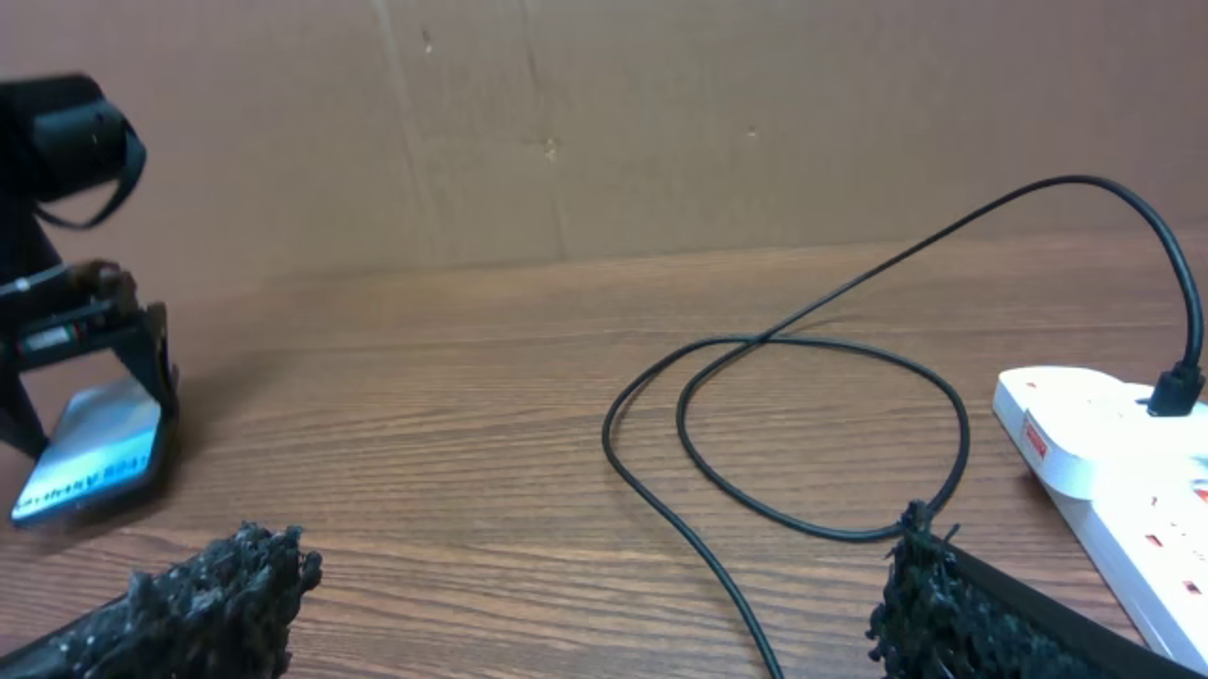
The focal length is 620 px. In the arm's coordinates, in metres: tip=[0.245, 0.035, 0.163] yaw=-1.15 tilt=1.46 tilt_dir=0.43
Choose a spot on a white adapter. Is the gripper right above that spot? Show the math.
White adapter: at (1118, 461)
Where the gripper would land: below the image
Error right in the image ≈ 0.206 m
Error up in the image ≈ 0.131 m
Image right, in the arm's axes = (cos(yaw), sin(yaw)) = (cos(-1.15), sin(-1.15)) = (0.408, -0.913)
Image up, in the arm's axes = (-sin(yaw), cos(yaw)) = (0.913, 0.408)
Move = error right * image right + error up * image up = 0.206 * (0.408, -0.913) + 0.131 * (0.913, 0.408) = (0.204, -0.135) m
Goal = tip + move = (0.245, 0.035) + (0.204, -0.135) = (0.449, -0.100) m
Length of the move = sqrt(0.204^2 + (-0.135)^2) = 0.245 m
Lined up (within 0.02 m)? 0.245 >= 0.02, so no
